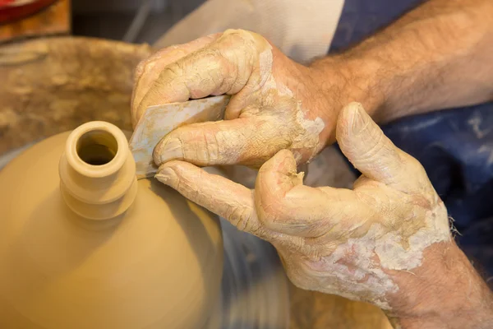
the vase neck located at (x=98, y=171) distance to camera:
0.376 meters
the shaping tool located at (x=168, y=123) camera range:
0.437 meters
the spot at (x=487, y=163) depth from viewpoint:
0.615 meters
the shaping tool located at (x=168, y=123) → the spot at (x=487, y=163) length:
0.311 meters
